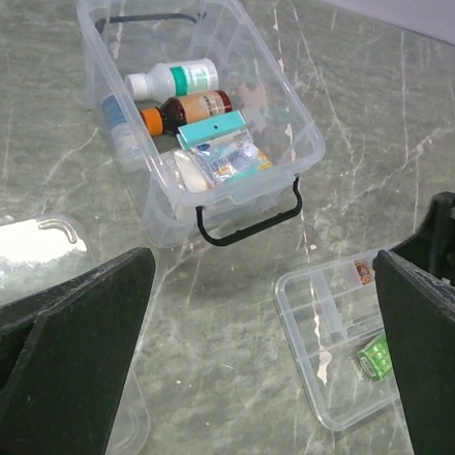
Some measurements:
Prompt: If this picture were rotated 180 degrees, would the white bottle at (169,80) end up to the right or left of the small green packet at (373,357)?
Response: right

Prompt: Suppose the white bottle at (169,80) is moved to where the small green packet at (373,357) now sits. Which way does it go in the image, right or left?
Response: right

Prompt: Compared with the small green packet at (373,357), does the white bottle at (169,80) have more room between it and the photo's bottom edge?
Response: yes

